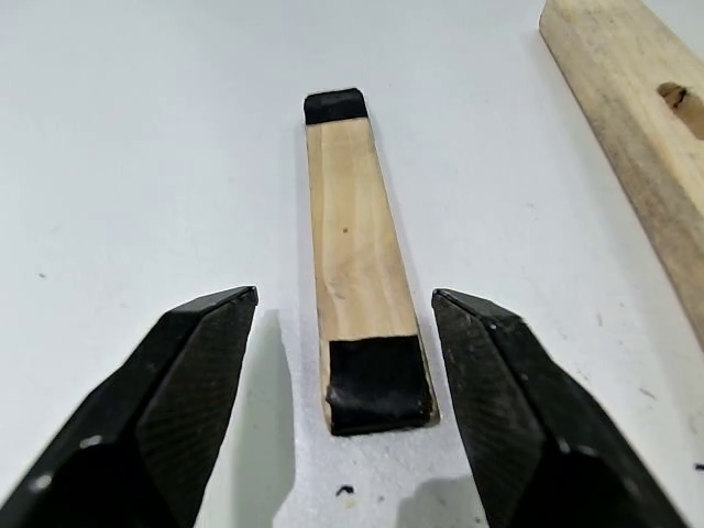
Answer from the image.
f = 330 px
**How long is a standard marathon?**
A standard marathon is about 42.2 kilometres long.

**How much distance separates the camera from the point at x=607, y=323?**
10.6 centimetres

**From where this photo was taken, how far away is the point at x=356, y=272?**
10.7 centimetres

**Is the short black-tipped crossbar near x=352, y=241 nearer than 20 centimetres to the camera or not?**
yes

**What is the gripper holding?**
The gripper isn't holding anything; its jaws are open.

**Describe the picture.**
Two open black gripper jaws are on either side of a pale wooden piece with black ends on a white surface, with another piece of wood with a hole in it at the upper right.

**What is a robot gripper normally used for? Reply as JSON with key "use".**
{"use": "grasping and moving objects"}

